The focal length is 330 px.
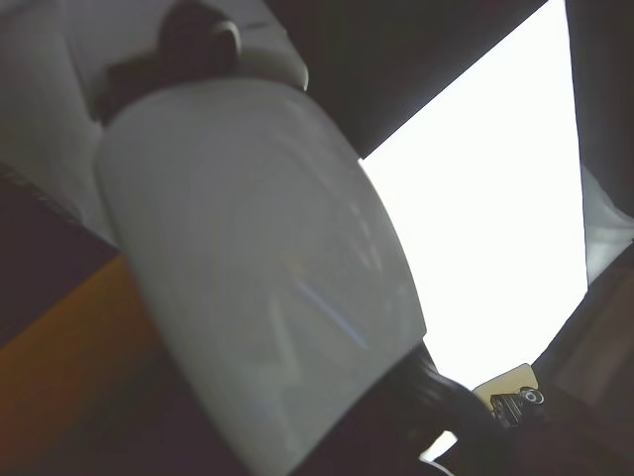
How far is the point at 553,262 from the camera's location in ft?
1.72

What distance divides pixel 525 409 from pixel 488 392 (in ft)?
0.12

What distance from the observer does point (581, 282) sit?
0.61m

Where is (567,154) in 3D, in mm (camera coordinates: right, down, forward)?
(343, -163, 462)

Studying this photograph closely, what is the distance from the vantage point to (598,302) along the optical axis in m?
1.68

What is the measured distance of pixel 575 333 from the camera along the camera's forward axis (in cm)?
165.1

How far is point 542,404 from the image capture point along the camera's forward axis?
29.7 cm

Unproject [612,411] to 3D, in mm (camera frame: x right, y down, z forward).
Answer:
(1328, 677, 1496)

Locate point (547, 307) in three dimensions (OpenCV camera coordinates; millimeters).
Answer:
(370, 70, 548)

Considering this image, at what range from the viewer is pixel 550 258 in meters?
0.51

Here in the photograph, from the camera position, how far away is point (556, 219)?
0.49m

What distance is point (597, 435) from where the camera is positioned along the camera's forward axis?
1.48m

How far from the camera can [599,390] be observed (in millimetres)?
1535
